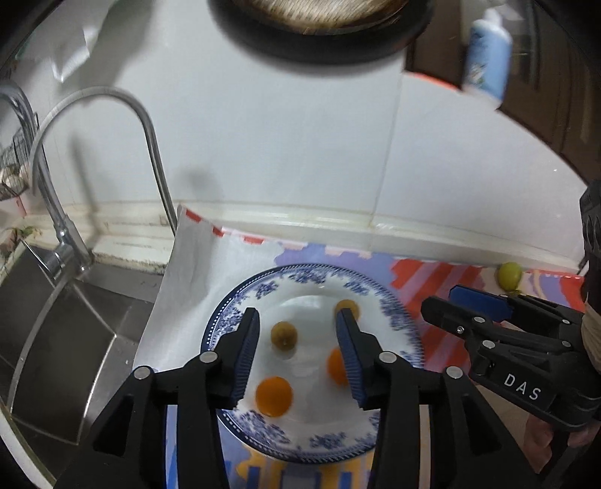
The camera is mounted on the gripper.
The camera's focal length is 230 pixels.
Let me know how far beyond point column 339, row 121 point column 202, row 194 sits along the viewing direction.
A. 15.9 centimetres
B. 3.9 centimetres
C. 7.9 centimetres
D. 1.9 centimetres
C
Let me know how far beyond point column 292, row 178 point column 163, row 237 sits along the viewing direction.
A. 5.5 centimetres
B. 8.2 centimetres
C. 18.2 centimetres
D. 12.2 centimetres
A
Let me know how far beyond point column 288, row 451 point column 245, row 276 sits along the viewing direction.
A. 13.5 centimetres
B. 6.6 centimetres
A
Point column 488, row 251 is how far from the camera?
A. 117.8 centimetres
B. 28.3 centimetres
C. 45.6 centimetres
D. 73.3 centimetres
B
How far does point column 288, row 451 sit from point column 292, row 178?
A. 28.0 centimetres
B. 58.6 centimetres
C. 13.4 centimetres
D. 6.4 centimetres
A
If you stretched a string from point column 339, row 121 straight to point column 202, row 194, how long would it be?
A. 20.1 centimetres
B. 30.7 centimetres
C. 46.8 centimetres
A
